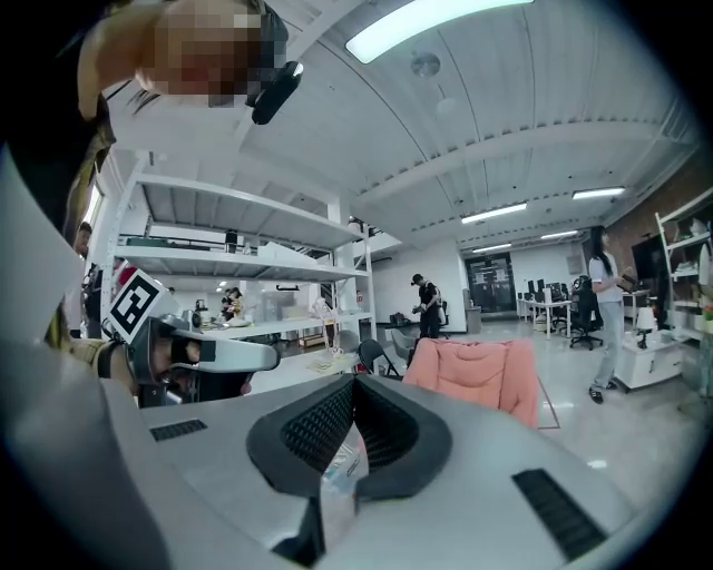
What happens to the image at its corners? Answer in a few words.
They darken to black.
Does the spot at pixel column 450, row 188 sit beyond the 110 centimetres mark from the camera? Write 1 for yes and 0 for no.
1
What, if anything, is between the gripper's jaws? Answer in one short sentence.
The gripper is holding something thin and shiny that looks like a plastic wrapper.
What is the distance between the camera and the spot at pixel column 276, row 286 (cm)? A rough figure will do. Tell me briefly.
Maybe 110 centimetres.
Between the spot seen at column 475, row 374 and the spot at pixel column 284, row 205, which is at greater depth? Answer in a sentence.
It's the spot at pixel column 284, row 205.
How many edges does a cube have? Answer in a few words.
Twelve edges
What depth does the camera see the spot at pixel column 286, row 236 at (cm)? A rough figure will do. Tell me briefly.
About 160 centimetres.
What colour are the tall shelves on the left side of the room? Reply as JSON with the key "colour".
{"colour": "white"}
